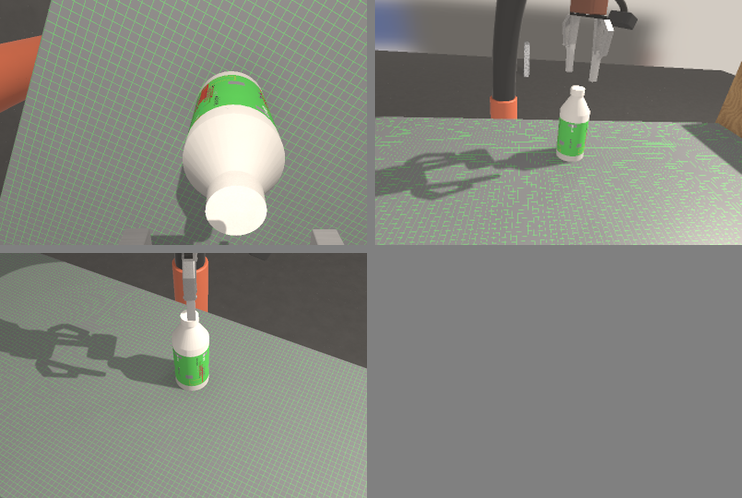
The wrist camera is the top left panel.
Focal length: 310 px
- what correction lines the end effector up with the bottle at (234, 153)? horizontal and vertical
- Right 0.2 cm, then up 1.4 cm.
- How far past the fingertips, in the pointing direction, is the bottle at (234, 153)?
- About 5.1 cm.
